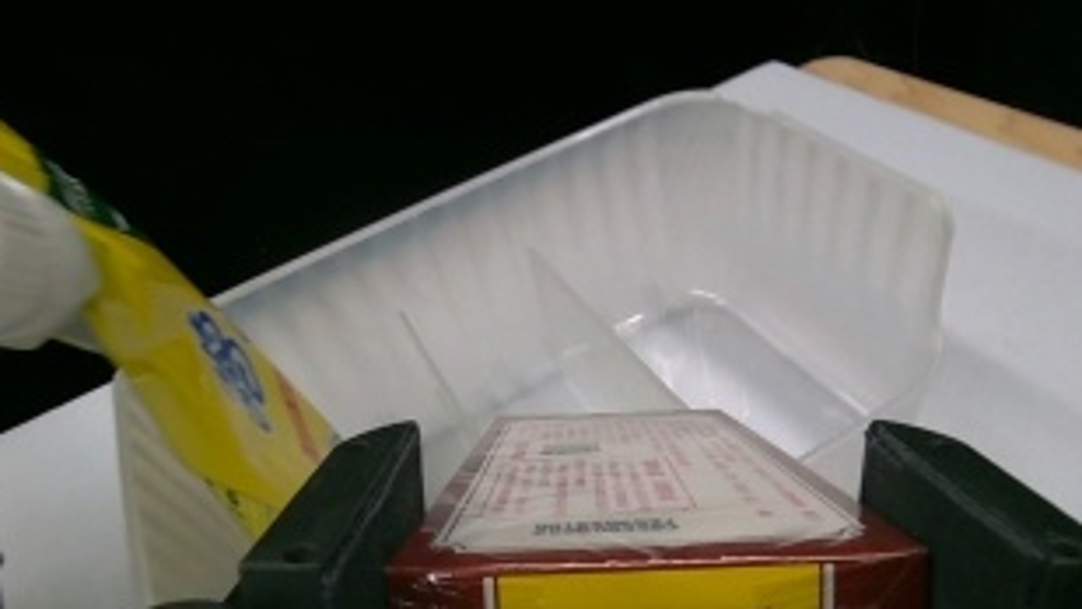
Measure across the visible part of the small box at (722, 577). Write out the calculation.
Physical size ≈ 5.5 cm
Edges: (389, 591), (925, 570)
Size in the image = √((925 - 389)² + (591 - 570)²) = 536 px
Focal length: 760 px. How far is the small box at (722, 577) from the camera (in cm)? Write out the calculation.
Depth = focal length × physical size / size in the image = 760 × 5.5 / 536 = 7.8 cm
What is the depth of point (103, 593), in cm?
29.9
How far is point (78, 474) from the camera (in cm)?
34.9
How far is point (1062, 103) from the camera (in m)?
1.302
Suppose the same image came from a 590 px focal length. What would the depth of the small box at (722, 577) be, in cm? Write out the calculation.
Depth = focal length × physical size / size in the image = 590 × 5.5 / 536 = 6.1 cm
